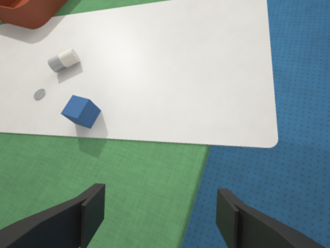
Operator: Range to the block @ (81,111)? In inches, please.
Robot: 11.3 in
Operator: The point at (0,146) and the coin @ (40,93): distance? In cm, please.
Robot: 11.0 cm
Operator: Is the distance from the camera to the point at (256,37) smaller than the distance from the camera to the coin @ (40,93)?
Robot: yes
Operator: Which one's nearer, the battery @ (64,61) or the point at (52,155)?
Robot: the point at (52,155)
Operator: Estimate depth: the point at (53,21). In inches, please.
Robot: 19.2 in
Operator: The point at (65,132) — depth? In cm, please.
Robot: 32.2 cm
